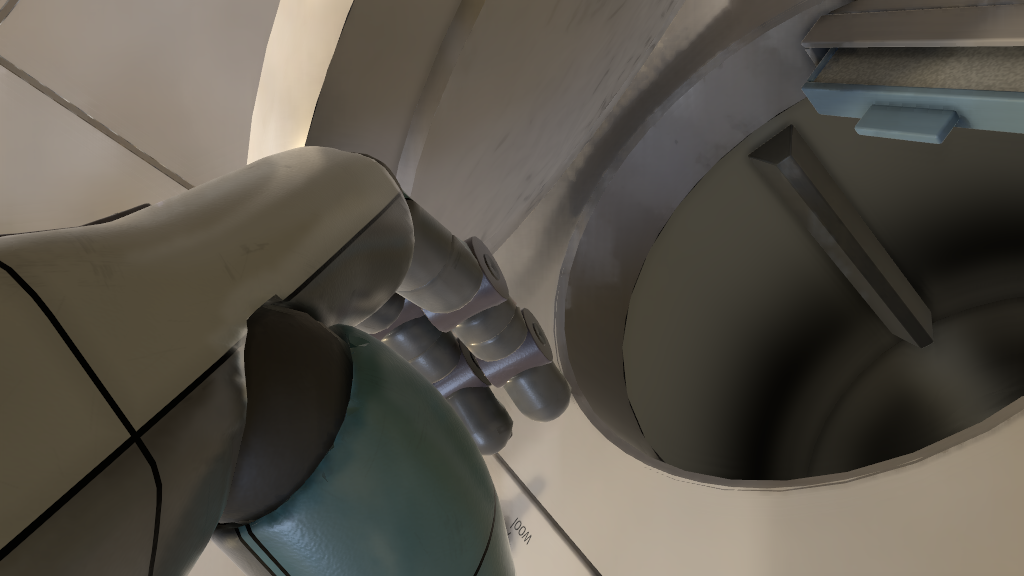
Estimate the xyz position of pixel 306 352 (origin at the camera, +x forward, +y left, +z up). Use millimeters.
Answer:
(96, 27, -9)

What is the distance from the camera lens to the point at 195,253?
9.2cm

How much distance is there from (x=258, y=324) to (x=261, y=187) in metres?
0.03

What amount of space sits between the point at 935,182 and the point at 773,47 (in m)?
0.25

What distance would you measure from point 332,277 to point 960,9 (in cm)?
46.7

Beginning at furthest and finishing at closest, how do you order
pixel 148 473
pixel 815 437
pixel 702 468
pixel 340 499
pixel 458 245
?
1. pixel 815 437
2. pixel 702 468
3. pixel 458 245
4. pixel 340 499
5. pixel 148 473

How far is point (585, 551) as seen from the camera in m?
0.39

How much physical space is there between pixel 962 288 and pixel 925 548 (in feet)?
2.02

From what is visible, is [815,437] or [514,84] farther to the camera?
[815,437]

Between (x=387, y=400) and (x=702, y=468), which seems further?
(x=702, y=468)

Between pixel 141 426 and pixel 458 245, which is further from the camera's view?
pixel 458 245

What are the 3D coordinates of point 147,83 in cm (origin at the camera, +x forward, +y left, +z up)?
(57.1, 28.9, 16.2)

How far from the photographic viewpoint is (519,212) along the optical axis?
563mm

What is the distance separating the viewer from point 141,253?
8.6cm

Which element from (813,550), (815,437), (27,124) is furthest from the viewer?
(815,437)

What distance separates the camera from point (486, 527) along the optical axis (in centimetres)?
11.0

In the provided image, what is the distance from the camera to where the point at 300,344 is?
0.10m

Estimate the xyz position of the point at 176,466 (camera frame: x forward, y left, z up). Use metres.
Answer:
(0.076, 0.035, -0.019)

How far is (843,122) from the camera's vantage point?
645mm

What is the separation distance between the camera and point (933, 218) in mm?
714

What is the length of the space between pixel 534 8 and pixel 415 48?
0.07 m

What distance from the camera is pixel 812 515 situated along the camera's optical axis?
0.31 metres

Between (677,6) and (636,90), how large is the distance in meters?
0.08
